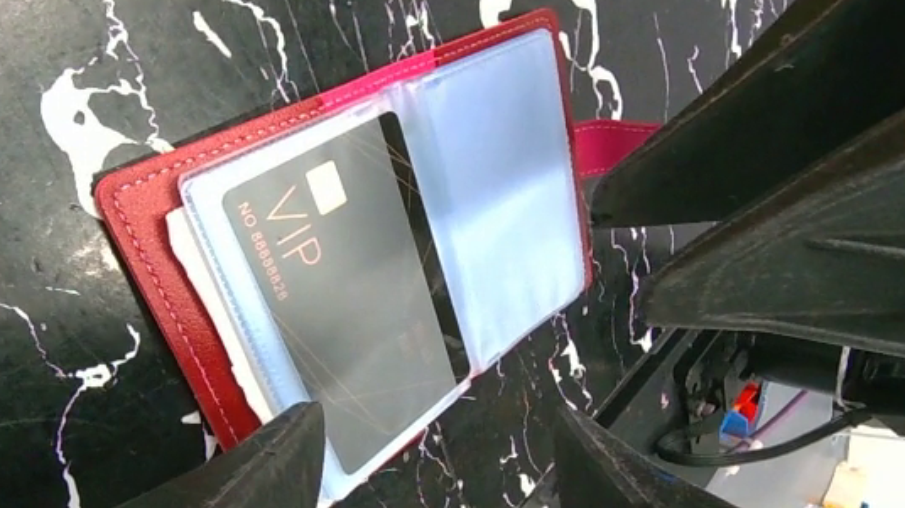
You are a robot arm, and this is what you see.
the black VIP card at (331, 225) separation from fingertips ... 55 mm
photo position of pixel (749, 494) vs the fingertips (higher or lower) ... lower
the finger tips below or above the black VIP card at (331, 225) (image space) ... below
